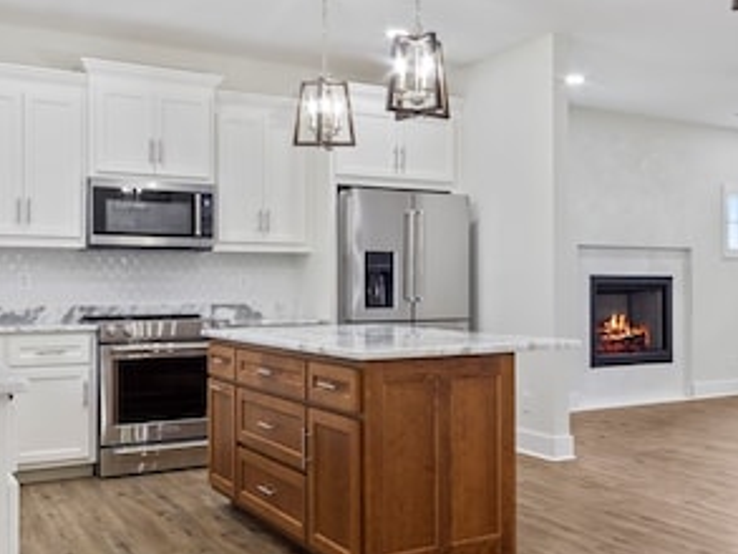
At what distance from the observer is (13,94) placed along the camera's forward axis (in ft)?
18.3

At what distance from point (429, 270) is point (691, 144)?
12.8 ft

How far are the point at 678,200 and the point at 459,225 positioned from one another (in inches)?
128

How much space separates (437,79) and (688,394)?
6067 mm

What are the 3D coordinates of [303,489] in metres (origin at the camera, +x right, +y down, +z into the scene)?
(-0.24, 0.84, 3.67)

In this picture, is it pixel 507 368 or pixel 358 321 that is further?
pixel 358 321

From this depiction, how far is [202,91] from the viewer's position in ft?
19.6

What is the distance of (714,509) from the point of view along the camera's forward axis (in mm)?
4370

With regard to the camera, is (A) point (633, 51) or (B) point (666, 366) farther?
(B) point (666, 366)

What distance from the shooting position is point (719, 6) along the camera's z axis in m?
4.97

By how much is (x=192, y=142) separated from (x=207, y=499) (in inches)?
90.6

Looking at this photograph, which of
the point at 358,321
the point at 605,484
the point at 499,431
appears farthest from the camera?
the point at 358,321

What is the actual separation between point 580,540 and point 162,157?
3.54 meters

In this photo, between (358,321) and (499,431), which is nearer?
(499,431)

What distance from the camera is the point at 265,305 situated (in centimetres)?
663

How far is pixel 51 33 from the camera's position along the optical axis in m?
6.07

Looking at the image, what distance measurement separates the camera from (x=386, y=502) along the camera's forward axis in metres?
3.20

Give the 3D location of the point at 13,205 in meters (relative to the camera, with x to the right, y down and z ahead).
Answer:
(-2.04, -0.43, 5.59)

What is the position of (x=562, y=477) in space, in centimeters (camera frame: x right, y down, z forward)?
(114, 117, 519)

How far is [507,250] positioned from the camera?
20.1ft

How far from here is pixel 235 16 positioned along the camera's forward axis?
559 centimetres

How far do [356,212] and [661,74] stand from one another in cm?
270

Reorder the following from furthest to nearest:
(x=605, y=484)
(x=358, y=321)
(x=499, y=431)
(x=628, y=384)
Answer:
1. (x=628, y=384)
2. (x=358, y=321)
3. (x=605, y=484)
4. (x=499, y=431)
